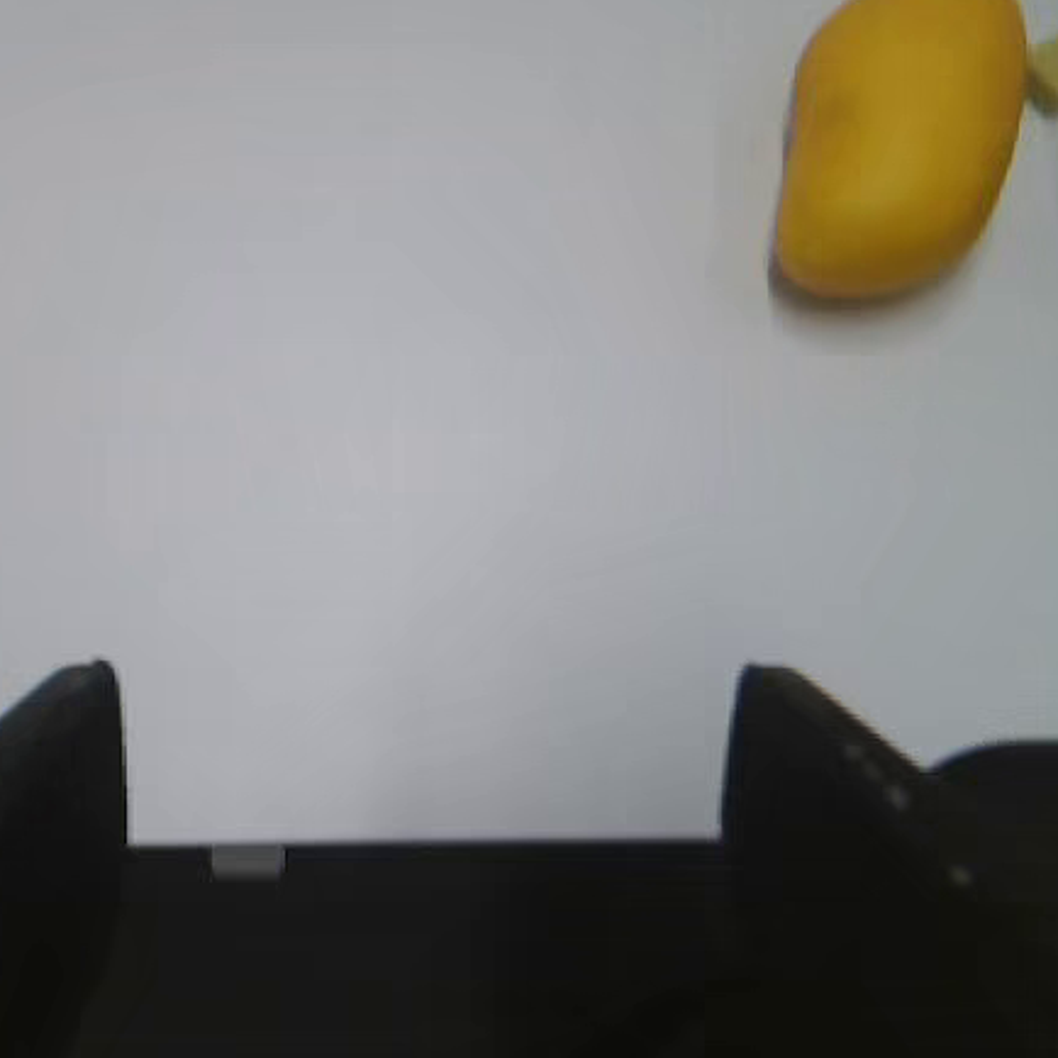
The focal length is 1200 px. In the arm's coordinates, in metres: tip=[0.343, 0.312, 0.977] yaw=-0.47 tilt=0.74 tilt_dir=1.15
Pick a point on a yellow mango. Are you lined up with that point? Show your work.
Yellow mango: pixel (898, 125)
Where the gripper would land if lowered vertically: (437, 844)
Gap right in the picture ≈ 0.129 m
Gap up in the picture ≈ 0.187 m
Picture right, in the arm's axes = (cos(yaw), sin(yaw)) = (cos(-0.47), sin(-0.47)) = (0.892, -0.453)
Picture up, in the arm's axes = (-sin(yaw), cos(yaw)) = (0.453, 0.892)
Move = gap right × picture right + gap up × picture up = 0.129 × (0.892, -0.453) + 0.187 × (0.453, 0.892) = (0.200, 0.108) m
New position = tip + move = (0.343, 0.312) + (0.200, 0.108) = (0.543, 0.420) m
Length of the move = √(0.200² + 0.108²) = 0.227 m
Lined up (within 0.02 m)? 0.227 ≥ 0.02, so no
